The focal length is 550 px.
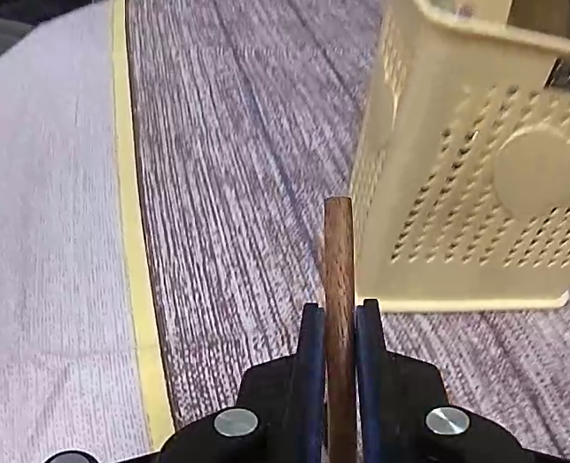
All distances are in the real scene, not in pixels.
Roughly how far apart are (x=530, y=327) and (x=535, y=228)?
6.8cm

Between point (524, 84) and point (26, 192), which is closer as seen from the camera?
point (524, 84)

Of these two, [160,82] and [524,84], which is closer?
[524,84]

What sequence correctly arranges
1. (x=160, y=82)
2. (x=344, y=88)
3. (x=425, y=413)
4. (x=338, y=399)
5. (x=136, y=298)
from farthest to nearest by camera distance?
(x=344, y=88) > (x=160, y=82) > (x=136, y=298) > (x=338, y=399) > (x=425, y=413)

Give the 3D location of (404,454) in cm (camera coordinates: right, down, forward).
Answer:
(1.6, 3.2, 7.3)

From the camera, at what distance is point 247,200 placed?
0.307 m

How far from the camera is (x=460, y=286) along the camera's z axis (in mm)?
258

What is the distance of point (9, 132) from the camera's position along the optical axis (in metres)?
0.316

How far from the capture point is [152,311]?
24.8 centimetres

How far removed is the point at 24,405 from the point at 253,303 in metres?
0.118

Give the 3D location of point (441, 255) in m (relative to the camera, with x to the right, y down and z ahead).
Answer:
(0.070, 0.012, 0.238)

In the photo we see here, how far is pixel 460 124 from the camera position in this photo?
7.10 inches

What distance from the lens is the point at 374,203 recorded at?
22.3 centimetres

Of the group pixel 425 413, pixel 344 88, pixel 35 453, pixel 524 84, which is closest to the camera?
pixel 425 413

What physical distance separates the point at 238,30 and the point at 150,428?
0.347 m

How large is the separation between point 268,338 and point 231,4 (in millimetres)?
353

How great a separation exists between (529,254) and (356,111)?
0.183m

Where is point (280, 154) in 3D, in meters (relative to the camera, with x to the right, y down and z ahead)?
(-0.003, -0.047, 0.337)

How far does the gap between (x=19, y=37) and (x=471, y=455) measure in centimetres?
88.7

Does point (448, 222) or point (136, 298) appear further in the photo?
point (136, 298)

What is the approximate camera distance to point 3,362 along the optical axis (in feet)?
0.707

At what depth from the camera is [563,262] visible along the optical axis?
0.820 ft

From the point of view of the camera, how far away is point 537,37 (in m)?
0.153
